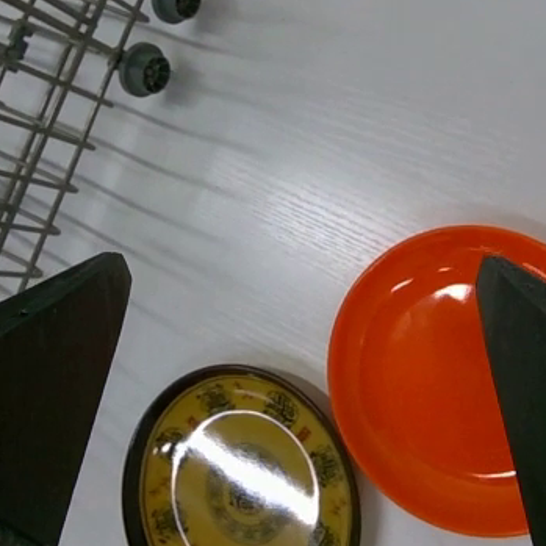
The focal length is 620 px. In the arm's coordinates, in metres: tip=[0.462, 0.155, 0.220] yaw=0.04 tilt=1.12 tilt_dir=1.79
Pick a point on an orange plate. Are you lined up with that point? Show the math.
Orange plate: at (409, 368)
Going straight down, the gripper lands at: (446, 302)
Offset right in the image: about -0.021 m
Offset up in the image: about -0.035 m
Image right, in the arm's axes = (cos(yaw), sin(yaw)) = (cos(0.04), sin(0.04)) = (0.999, 0.040)
Image up, in the arm's axes = (-sin(yaw), cos(yaw)) = (-0.040, 0.999)
Move = offset right * image right + offset up * image up = -0.021 * (0.999, 0.040) + (-0.035) * (-0.040, 0.999) = (-0.020, -0.036) m
Goal = tip + move = (0.462, 0.155) + (-0.020, -0.036) = (0.442, 0.119) m
Distance to move = sqrt((-0.020)^2 + (-0.036)^2) = 0.041 m
Lined up (within 0.02 m)? 0.041 >= 0.02, so no
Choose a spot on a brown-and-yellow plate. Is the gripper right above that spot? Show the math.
Brown-and-yellow plate: at (238, 477)
Going straight down, the gripper lands at: (446, 302)
Offset right in the image: about -0.126 m
Offset up in the image: about -0.100 m
Image right, in the arm's axes = (cos(yaw), sin(yaw)) = (cos(0.04), sin(0.04)) = (0.999, 0.040)
Image up, in the arm's axes = (-sin(yaw), cos(yaw)) = (-0.040, 0.999)
Move = offset right * image right + offset up * image up = -0.126 * (0.999, 0.040) + (-0.100) * (-0.040, 0.999) = (-0.122, -0.105) m
Goal = tip + move = (0.462, 0.155) + (-0.122, -0.105) = (0.340, 0.050) m
Distance to move = sqrt((-0.122)^2 + (-0.105)^2) = 0.161 m
Lined up (within 0.02 m)? 0.161 >= 0.02, so no
